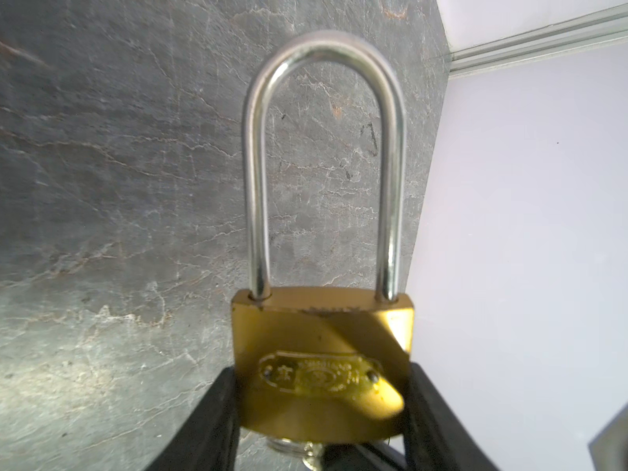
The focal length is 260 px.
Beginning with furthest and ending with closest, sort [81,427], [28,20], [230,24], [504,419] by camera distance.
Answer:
[504,419] → [230,24] → [81,427] → [28,20]

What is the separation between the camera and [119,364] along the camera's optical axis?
0.504 feet

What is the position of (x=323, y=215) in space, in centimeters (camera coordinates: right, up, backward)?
(1.0, 2.0, -27.9)

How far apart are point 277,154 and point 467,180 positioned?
1.456 ft

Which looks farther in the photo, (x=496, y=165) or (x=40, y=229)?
(x=496, y=165)

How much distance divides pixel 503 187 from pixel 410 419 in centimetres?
53.3

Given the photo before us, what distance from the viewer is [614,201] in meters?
0.403

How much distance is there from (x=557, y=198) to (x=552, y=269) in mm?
113

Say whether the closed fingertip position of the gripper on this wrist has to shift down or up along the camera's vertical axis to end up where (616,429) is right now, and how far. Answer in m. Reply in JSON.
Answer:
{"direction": "down", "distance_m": 0.018}

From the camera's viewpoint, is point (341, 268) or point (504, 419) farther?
point (504, 419)

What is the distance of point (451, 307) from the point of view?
48.6cm

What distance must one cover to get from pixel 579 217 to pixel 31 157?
0.631 m

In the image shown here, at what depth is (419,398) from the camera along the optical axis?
7.6 centimetres

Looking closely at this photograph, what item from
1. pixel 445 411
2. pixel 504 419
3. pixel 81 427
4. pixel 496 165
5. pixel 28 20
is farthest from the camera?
pixel 496 165

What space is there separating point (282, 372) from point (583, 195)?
57.3 centimetres

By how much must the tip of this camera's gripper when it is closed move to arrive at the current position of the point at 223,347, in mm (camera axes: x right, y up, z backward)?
(-69, -31, -110)

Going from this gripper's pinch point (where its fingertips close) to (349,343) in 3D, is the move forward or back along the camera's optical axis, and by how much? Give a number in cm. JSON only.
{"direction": "back", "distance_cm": 1.9}

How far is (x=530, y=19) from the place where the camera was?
1.545ft

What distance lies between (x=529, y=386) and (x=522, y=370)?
2.1 centimetres

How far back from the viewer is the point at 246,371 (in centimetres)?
8.1

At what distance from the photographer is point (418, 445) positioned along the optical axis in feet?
0.252

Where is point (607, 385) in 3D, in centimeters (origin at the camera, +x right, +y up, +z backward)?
(41.5, -19.8, -37.4)

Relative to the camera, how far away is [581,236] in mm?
417

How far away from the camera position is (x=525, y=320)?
1.426ft

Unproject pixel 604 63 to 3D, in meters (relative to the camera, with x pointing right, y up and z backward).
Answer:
(0.492, 0.273, -0.441)

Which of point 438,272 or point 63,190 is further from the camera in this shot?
point 438,272

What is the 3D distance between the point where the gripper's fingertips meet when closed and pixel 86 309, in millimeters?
127
